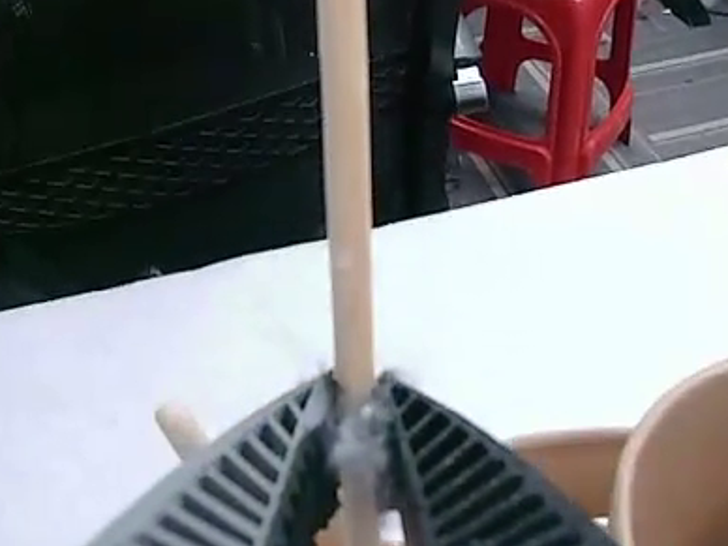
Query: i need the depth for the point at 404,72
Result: 26.7 inches.
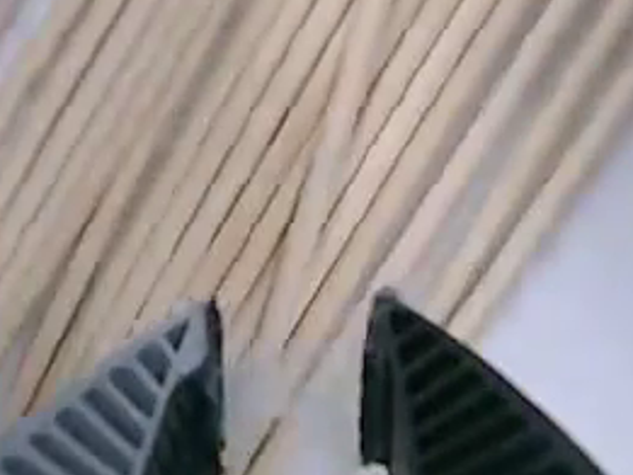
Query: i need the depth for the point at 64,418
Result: 4.3 inches.
